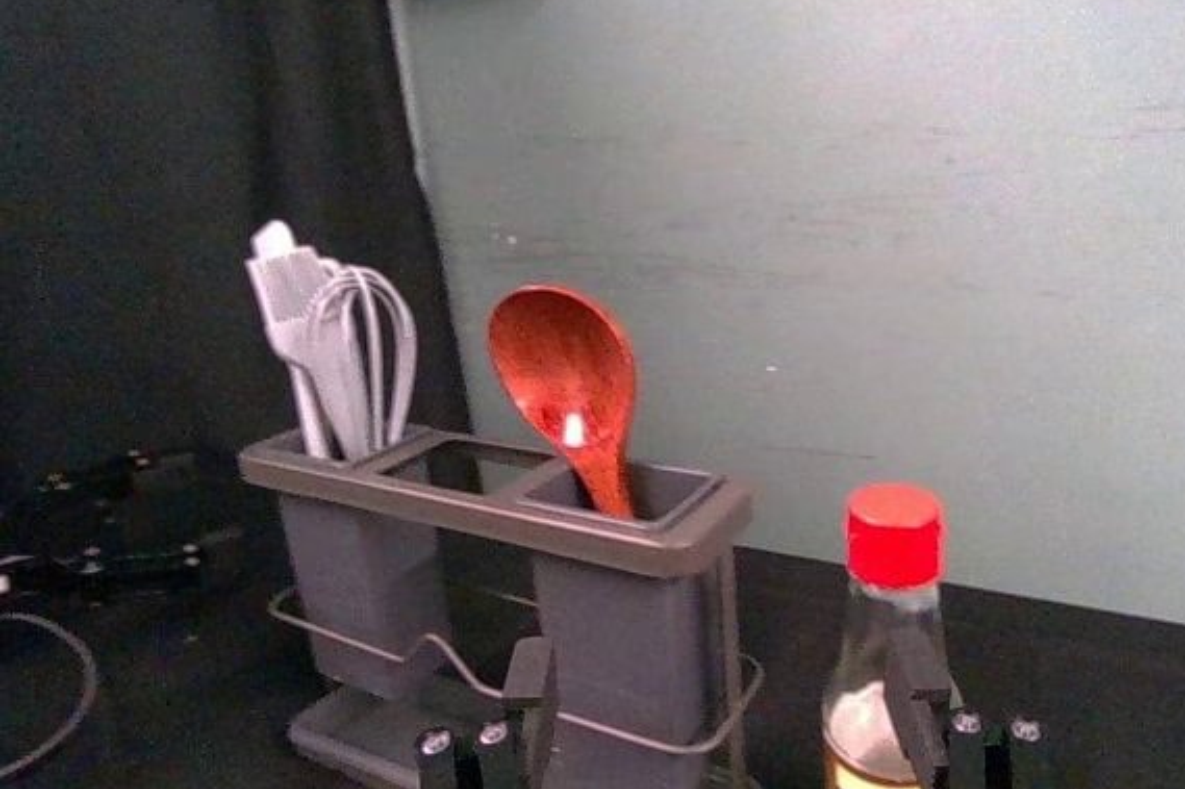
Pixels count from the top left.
Q1. What gripper opening do I need for the red cap at (x=896, y=521)?
A1. around 29 millimeters

